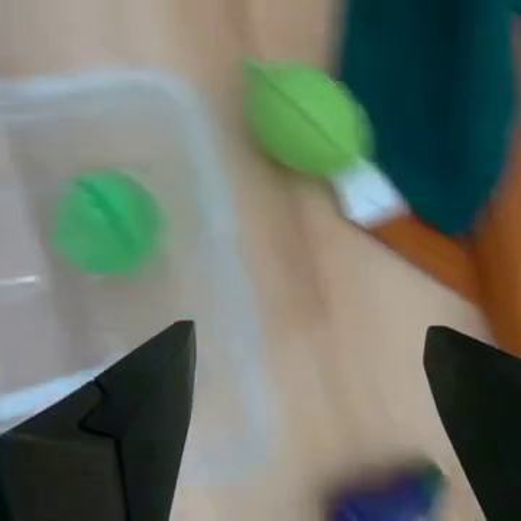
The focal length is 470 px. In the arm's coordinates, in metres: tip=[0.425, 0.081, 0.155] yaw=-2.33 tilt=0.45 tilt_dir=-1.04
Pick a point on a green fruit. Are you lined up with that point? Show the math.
Green fruit: at (306, 117)
Going straight down, the gripper lands at: (246, 314)
Offset right in the image ~ 0.024 m
Offset up in the image ~ 0.096 m
Image right, in the arm's axes = (cos(yaw), sin(yaw)) = (cos(-2.33), sin(-2.33)) = (-0.688, -0.725)
Image up, in the arm's axes = (-sin(yaw), cos(yaw)) = (0.725, -0.688)
Move = offset right * image right + offset up * image up = 0.024 * (-0.688, -0.725) + 0.096 * (0.725, -0.688) = (0.053, -0.083) m
Target = tip + move = (0.425, 0.081) + (0.053, -0.083) = (0.478, -0.002) m
Length of the move = sqrt(0.053**2 + (-0.083)**2) = 0.098 m
Lined up (within 0.02 m)? 0.098 >= 0.02, so no
